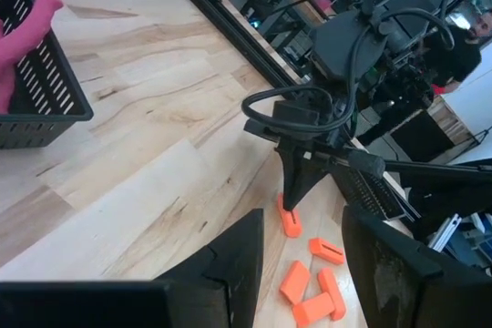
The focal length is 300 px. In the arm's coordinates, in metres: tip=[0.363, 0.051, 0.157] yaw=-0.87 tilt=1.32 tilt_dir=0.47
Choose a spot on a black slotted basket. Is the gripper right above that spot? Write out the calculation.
Black slotted basket: at (50, 105)
Going straight down, the gripper lands: below the picture
Error right in the picture ≈ -0.127 m
Error up in the picture ≈ 0.130 m
Picture right, in the arm's axes = (cos(yaw), sin(yaw)) = (cos(-0.87), sin(-0.87)) = (0.645, -0.764)
Picture up, in the arm's axes = (-sin(yaw), cos(yaw)) = (0.764, 0.645)
Move = error right · picture right + error up · picture up = -0.127 · (0.645, -0.764) + 0.130 · (0.764, 0.645) = (0.017, 0.181) m
Target = tip + move = (0.363, 0.051) + (0.017, 0.181) = (0.380, 0.232) m
Length of the move = √(0.017² + 0.181²) = 0.182 m
Lined up (within 0.02 m)? 0.182 ≥ 0.02, so no
